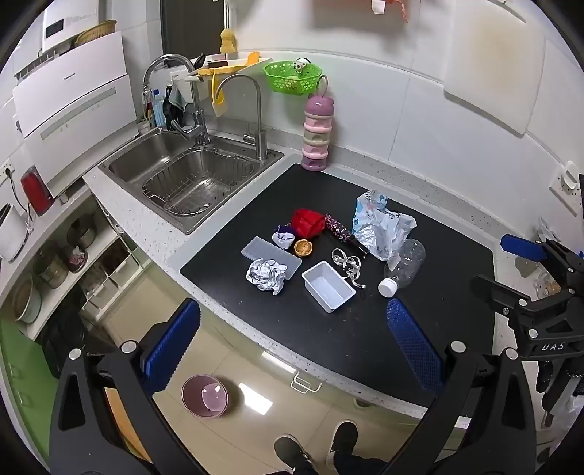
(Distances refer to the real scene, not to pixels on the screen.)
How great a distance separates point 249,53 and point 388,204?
635 millimetres

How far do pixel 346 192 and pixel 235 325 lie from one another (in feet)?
1.386

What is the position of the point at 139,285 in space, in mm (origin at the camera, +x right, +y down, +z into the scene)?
(-1021, 326, 1237)

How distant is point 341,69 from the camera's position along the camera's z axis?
45.9cm

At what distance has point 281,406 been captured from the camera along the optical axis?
0.852m

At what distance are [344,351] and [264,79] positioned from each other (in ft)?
2.247

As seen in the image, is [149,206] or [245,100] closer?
[149,206]

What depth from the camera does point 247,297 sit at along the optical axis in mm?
371

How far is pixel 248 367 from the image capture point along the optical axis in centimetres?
97.7

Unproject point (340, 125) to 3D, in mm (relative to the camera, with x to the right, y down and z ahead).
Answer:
(140, -319, 580)

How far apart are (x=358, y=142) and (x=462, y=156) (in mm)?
302

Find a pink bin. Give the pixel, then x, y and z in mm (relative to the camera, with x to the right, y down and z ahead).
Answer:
[205, 395], at (-404, 746, 803)

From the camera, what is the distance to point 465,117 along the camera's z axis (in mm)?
361

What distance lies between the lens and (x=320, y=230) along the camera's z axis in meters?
0.446

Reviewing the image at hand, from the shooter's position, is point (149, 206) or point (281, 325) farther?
point (149, 206)

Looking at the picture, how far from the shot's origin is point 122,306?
112.1 centimetres

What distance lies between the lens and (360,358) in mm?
305

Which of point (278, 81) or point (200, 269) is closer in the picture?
point (200, 269)
